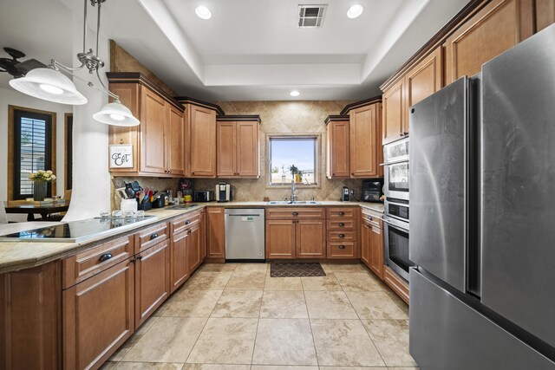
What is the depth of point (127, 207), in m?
2.025
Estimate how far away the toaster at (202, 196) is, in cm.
358.6
